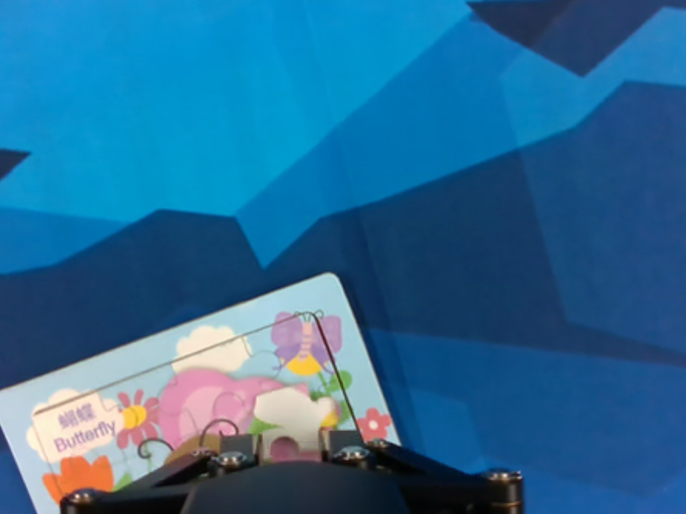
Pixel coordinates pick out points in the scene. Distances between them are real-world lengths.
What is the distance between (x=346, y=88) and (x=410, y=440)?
0.143 metres

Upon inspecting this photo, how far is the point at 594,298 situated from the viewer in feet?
0.936

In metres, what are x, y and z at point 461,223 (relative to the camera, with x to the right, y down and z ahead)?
(0.047, -0.013, 0.281)

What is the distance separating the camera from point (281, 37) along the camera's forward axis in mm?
272

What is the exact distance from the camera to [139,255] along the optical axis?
27.4 centimetres

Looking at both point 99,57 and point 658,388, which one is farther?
point 658,388

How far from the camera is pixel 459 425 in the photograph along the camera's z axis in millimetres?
286

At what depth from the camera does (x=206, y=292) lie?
276 millimetres

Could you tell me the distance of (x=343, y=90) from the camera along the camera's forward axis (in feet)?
0.901

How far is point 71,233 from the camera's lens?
0.892 feet

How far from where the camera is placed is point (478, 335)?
0.284 metres

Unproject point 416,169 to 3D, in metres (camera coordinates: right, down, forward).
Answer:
(0.029, -0.035, 0.278)

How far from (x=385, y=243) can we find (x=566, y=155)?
7.8 cm

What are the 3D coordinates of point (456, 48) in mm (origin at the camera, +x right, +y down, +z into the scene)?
(44, -81, 276)

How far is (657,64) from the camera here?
280mm

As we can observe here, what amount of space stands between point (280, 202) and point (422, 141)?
0.061m

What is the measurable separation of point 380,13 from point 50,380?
0.194 metres

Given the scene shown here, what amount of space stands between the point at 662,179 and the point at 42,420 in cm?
26.3

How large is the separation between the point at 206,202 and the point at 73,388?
9.1 centimetres
